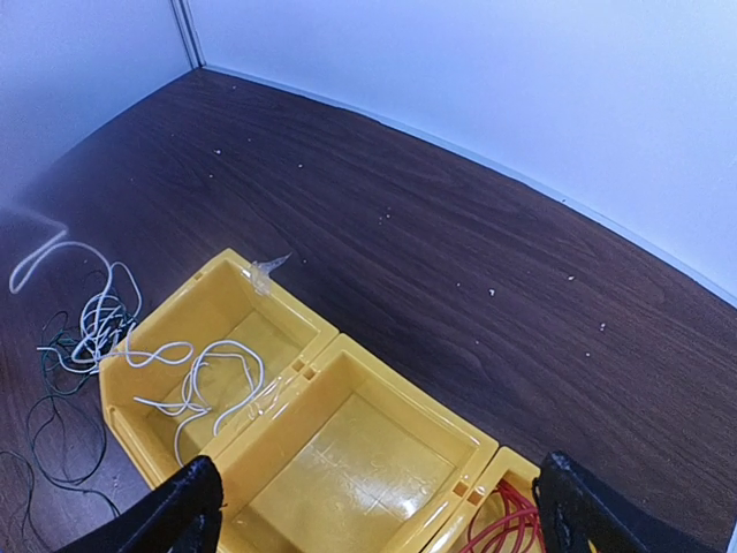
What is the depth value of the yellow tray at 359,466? roughly 26.2cm
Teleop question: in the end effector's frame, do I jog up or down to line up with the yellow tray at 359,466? down
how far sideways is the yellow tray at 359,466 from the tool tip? left: 1.2cm
